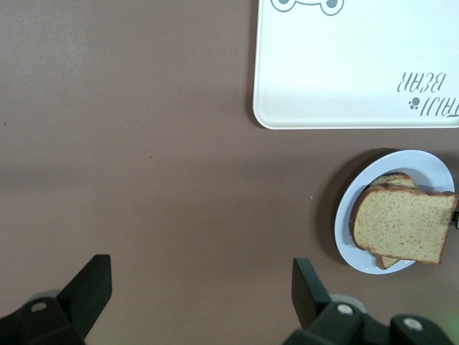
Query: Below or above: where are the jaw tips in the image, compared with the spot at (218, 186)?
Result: The jaw tips appear below the spot at (218, 186) in the image.
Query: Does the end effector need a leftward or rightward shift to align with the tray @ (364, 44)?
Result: Looks like right.
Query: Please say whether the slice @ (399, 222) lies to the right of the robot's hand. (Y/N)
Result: Y.
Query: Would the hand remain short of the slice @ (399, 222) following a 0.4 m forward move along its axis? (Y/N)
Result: N.
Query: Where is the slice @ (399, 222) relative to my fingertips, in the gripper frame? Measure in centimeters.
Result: The gripper should go 28 cm to the right, 6 cm down and 29 cm forward.
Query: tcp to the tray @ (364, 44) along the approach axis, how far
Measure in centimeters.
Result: It's 29 cm.
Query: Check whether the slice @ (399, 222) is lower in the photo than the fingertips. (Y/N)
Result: N.
